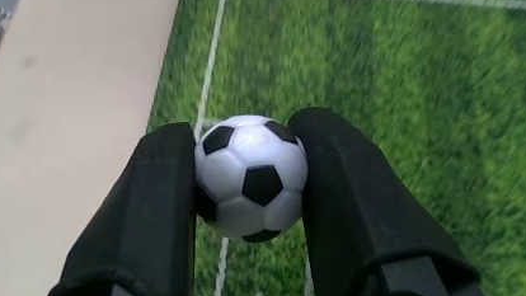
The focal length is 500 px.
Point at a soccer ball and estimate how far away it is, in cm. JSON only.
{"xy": [249, 158], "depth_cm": 8.1}
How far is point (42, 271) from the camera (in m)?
0.112
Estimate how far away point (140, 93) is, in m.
0.134
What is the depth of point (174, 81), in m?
0.134
